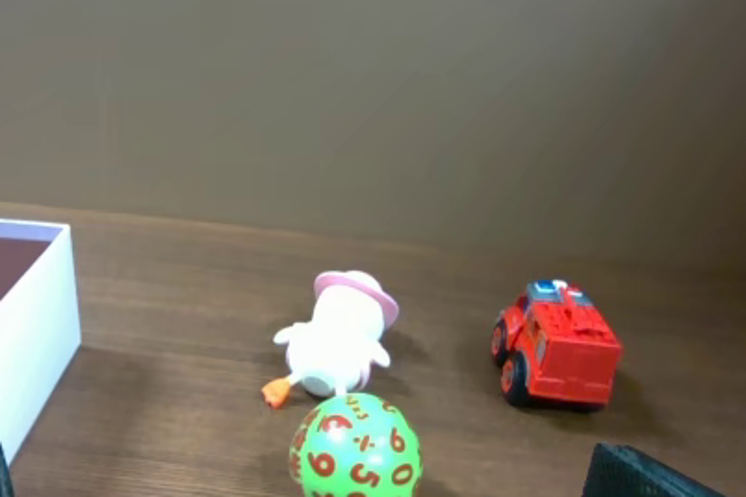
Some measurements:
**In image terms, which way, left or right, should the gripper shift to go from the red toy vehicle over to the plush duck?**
Left

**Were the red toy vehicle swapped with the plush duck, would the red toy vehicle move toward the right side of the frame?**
No

